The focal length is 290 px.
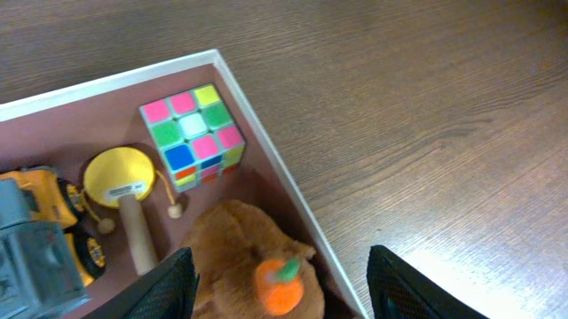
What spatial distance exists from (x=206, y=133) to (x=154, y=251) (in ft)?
0.326

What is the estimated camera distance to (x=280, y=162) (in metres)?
0.173

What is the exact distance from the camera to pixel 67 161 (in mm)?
216

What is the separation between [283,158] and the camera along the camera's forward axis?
0.277 metres

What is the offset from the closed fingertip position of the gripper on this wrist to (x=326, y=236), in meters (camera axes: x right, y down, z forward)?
(0.038, 0.035, 0.165)

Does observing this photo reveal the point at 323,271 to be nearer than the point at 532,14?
Yes

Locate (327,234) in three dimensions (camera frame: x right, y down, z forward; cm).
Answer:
(3.9, 6.7, 26.1)

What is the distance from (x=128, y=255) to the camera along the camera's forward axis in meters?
0.213

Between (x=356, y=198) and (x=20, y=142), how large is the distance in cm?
25.8

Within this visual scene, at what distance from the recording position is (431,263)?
276 mm

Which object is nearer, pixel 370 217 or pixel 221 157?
pixel 221 157

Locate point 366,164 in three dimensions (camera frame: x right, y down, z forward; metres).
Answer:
(0.084, 0.004, 0.298)

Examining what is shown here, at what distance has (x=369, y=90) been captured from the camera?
0.335 metres

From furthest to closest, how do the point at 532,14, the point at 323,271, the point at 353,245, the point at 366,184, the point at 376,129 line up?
1. the point at 532,14
2. the point at 376,129
3. the point at 366,184
4. the point at 353,245
5. the point at 323,271

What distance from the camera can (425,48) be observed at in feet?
1.271

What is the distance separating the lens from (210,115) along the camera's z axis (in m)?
0.210

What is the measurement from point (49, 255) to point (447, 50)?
47.5 cm

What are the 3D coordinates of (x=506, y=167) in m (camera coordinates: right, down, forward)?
(0.268, 0.009, 0.345)

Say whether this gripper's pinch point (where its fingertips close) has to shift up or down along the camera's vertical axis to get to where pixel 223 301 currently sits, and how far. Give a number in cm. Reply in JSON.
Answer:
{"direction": "down", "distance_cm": 3.5}

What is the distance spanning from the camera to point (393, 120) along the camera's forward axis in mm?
328

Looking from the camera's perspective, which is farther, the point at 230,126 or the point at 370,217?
the point at 370,217

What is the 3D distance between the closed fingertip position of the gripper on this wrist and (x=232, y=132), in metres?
0.132

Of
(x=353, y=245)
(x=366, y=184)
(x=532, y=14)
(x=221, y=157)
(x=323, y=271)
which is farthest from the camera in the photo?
(x=532, y=14)

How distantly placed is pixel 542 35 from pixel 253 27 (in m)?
0.488

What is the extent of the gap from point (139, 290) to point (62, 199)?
16.6 centimetres

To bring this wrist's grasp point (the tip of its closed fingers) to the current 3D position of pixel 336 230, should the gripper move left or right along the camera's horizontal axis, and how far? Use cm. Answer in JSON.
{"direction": "right", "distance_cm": 4.9}

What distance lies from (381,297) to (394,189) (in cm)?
22.7
